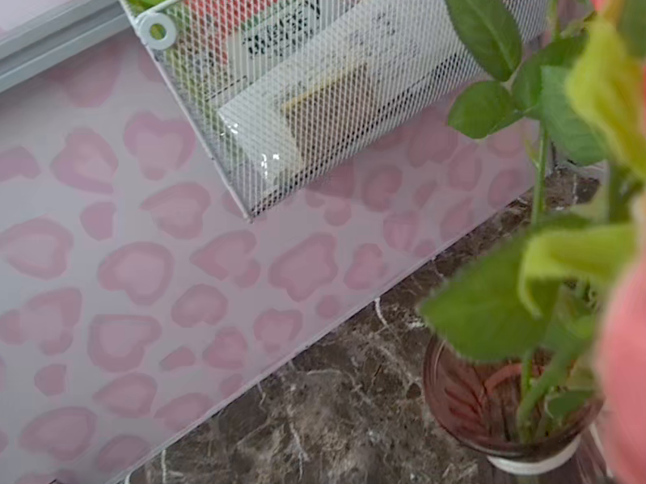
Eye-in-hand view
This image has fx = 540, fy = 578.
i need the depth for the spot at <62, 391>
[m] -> 0.618 m.
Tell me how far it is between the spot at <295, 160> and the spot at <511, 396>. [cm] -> 24.2 cm.
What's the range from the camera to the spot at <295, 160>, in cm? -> 44.7 cm.
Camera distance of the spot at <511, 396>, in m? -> 0.297 m.
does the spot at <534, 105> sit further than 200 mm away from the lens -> Yes.
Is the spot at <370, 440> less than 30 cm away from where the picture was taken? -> No.
